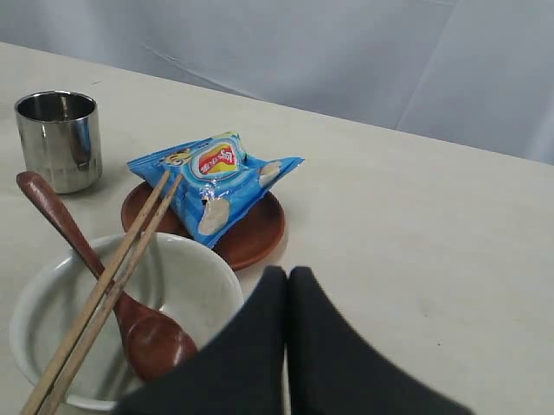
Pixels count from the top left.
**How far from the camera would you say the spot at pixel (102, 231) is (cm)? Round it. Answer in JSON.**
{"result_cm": 39}

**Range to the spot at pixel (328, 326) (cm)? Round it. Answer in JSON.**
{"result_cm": 8}

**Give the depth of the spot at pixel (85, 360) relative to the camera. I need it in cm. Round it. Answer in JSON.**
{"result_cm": 28}

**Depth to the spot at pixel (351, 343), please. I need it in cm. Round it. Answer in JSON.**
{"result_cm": 8}

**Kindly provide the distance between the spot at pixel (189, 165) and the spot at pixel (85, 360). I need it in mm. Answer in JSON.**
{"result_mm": 181}

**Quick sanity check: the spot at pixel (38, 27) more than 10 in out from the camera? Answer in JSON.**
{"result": true}

